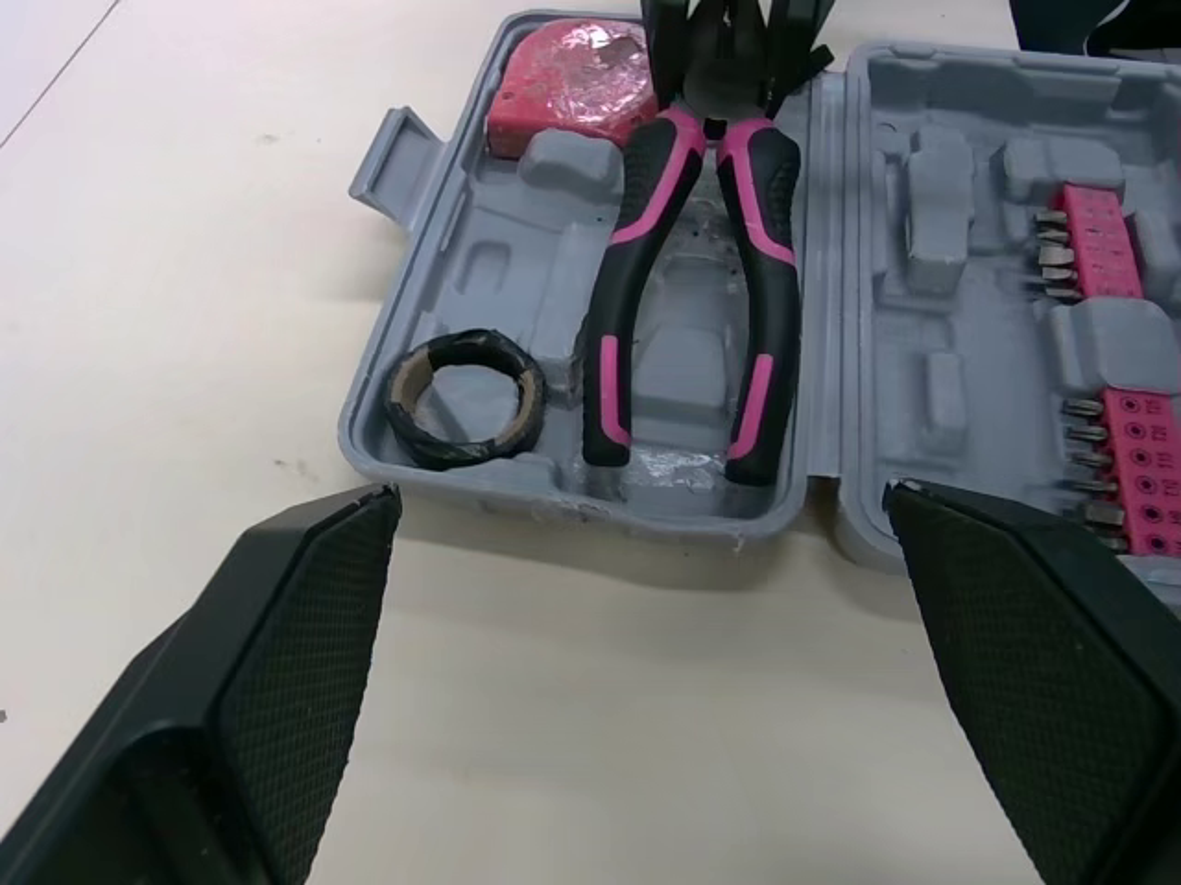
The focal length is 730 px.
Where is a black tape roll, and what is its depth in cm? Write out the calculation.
Pixel: (414, 426)
Endpoints: (388, 416), (544, 380)
Apparent span = √((544 − 388)² + (416 − 380)²) = 160 px
True span ≈ 4.4 cm
Depth = focal length × true span / apparent span = 730 × 4.4 / 160 = 20.1 cm
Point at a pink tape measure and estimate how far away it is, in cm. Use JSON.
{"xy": [563, 83], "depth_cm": 25.9}
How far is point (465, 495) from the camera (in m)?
0.186
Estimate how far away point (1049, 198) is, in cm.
22.5
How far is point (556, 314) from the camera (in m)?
0.214
